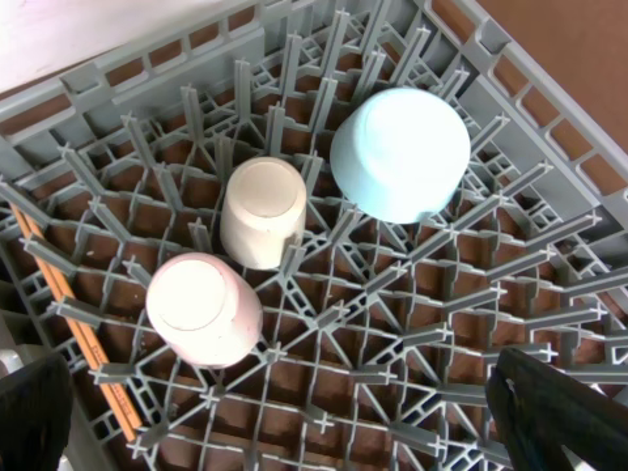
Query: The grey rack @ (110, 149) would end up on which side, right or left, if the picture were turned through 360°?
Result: left
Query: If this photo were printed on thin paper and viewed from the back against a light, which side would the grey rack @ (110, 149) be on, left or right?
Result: right
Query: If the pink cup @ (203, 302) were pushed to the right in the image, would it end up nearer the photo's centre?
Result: yes
